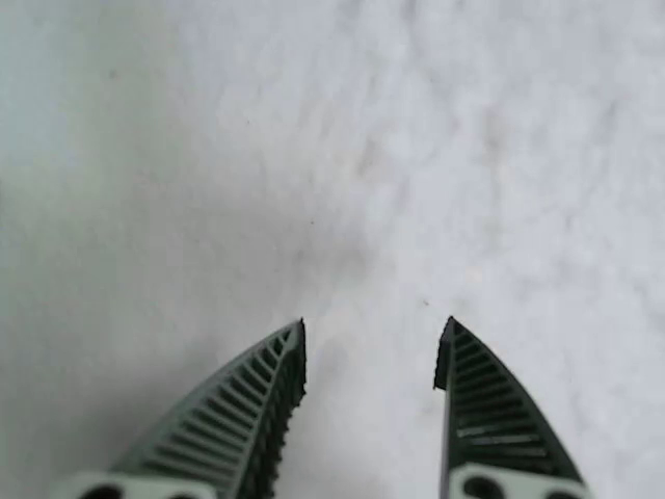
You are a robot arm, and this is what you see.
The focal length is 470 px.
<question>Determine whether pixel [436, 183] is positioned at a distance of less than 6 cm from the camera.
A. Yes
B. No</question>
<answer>B.</answer>
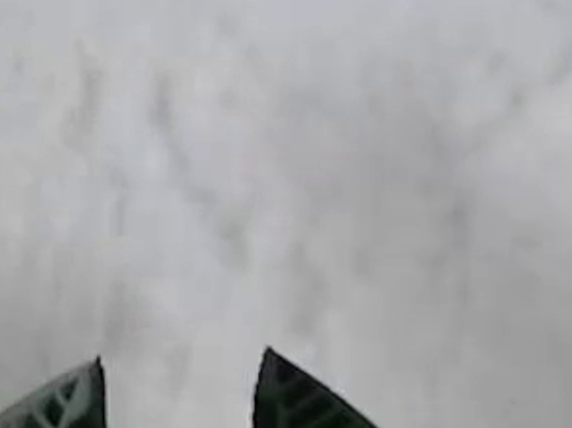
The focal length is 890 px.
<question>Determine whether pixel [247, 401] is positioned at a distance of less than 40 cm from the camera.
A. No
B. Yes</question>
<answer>B.</answer>
